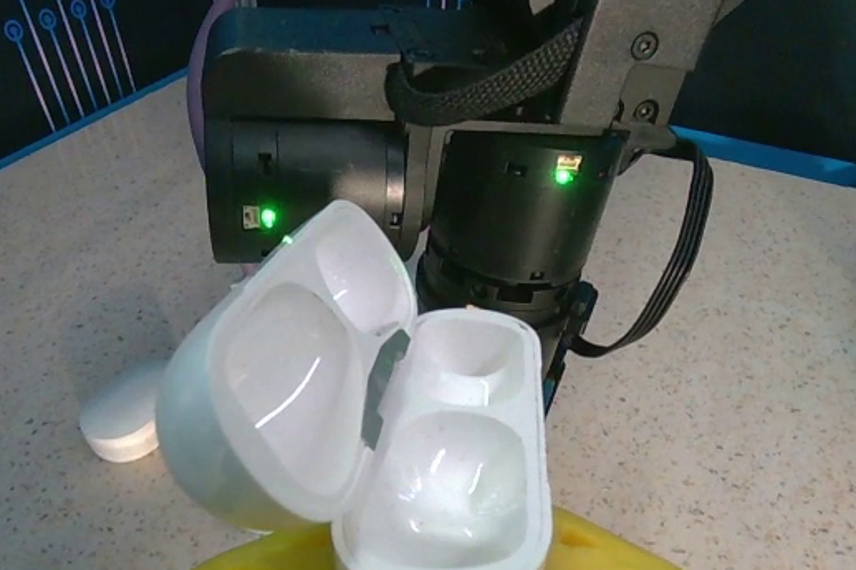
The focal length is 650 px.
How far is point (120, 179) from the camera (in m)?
0.549
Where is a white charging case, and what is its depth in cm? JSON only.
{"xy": [442, 492], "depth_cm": 7.0}
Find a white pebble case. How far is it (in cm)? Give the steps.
Location: (120, 425)
Opposite edges: (114, 462), (125, 371)
Size in pixels = √((125 - 114)² + (462 - 371)²) = 92 px
Physical size ≈ 4.8 cm
Depth = focal length · physical size / size in pixels = 650 · 4.8 / 92 = 33.9 cm
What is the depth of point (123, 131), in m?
0.616
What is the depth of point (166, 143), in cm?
60.1
